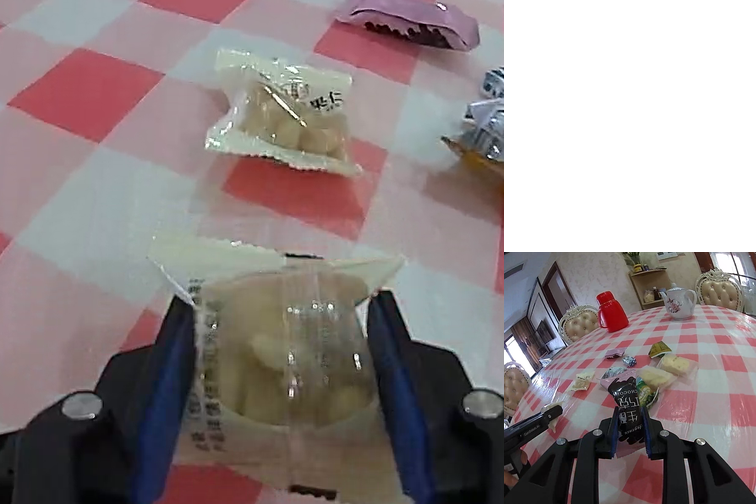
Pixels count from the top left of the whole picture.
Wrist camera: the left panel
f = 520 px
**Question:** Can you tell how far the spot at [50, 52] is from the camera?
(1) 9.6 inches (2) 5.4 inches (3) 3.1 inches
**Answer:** 1

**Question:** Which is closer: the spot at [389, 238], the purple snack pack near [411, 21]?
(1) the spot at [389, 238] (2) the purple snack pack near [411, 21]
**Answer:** 1

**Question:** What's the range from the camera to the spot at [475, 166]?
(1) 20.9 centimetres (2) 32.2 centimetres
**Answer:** 1

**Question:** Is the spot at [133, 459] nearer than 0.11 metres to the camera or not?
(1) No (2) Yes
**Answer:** 2

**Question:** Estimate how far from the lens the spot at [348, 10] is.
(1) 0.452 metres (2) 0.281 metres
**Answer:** 2

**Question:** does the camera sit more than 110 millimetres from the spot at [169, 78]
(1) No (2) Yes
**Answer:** 2

